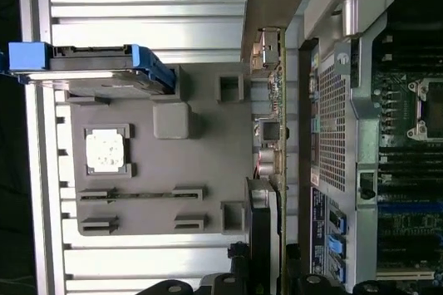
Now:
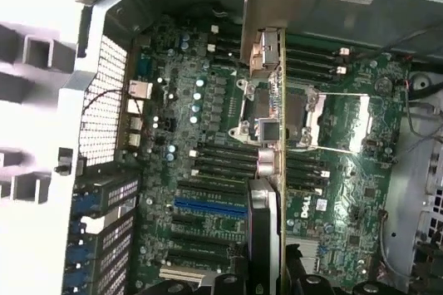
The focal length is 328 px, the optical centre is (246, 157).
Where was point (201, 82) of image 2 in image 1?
[378, 91]
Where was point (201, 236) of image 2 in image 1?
[392, 235]
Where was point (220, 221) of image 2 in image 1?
[408, 219]
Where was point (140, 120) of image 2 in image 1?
hidden
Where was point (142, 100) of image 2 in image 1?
hidden
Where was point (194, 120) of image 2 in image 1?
hidden
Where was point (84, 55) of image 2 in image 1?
[357, 85]
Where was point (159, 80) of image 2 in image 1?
hidden
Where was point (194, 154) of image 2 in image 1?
[385, 159]
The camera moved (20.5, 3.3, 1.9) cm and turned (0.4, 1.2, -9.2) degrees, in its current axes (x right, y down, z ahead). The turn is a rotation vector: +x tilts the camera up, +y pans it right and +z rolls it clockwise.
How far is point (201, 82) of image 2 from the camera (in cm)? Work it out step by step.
Match in image 1: (378, 91)
Lens distortion: small
Corrected for the turn = (378, 91) rotated by (-0.4, -1.2, 9.2) degrees = (379, 115)
Disparity in x = 379 - 201 = 178 px
Pixels from centre = 379 - 246 = 133 px
Depth = (focal length * move right - pixels from centre * move ahead) / disparity = (328 * 20.5 - 133 * 1.9) / 178 = (6724 - 252.7) / 178 = 6471.3 / 178 = 36.4 cm
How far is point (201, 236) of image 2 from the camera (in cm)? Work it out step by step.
Match in image 1: (392, 235)
Lens distortion: small
Corrected for the turn = (392, 235) rotated by (-0.4, -1.2, 9.2) degrees = (370, 258)
Disparity in x = 370 - 201 = 169 px
Pixels from centre = 370 - 246 = 124 px
Depth = (focal length * move right - pixels from centre * move ahead) / disparity = (328 * 20.5 - 124 * 1.9) / 169 = (6724 - 235.6) / 169 = 6488.4 / 169 = 38.4 cm
